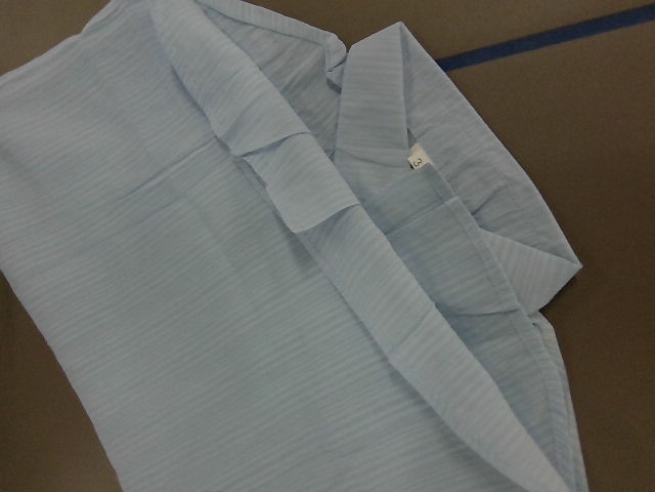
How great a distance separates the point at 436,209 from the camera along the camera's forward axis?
0.31 metres

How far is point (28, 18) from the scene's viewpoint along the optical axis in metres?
0.44

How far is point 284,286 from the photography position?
32.9 cm

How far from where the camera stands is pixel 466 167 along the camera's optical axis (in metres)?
0.30

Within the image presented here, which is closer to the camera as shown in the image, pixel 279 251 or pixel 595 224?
pixel 595 224

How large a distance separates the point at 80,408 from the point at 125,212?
0.554 feet

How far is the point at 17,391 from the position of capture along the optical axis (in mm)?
419

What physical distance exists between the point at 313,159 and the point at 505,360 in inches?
6.90

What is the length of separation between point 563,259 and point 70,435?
0.40m

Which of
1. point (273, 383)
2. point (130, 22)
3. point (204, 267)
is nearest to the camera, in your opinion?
point (273, 383)

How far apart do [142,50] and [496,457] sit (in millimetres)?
388

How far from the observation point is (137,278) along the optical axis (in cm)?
35.4

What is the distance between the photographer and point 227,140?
34.4 centimetres

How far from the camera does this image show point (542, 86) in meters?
0.29

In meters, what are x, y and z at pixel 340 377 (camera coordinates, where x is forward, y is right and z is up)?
(0.310, 0.008, -0.087)

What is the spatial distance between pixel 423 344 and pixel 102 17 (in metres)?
0.38

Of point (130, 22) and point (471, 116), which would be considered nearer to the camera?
point (471, 116)

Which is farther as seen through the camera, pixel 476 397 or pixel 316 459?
pixel 316 459

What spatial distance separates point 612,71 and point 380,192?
0.16 metres

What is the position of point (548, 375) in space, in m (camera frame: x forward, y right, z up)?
(0.284, 0.132, -0.079)

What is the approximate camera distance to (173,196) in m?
0.36

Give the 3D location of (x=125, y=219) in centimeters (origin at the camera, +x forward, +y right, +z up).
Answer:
(36.1, -15.5, 1.9)

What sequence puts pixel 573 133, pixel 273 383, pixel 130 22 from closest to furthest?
pixel 573 133, pixel 273 383, pixel 130 22
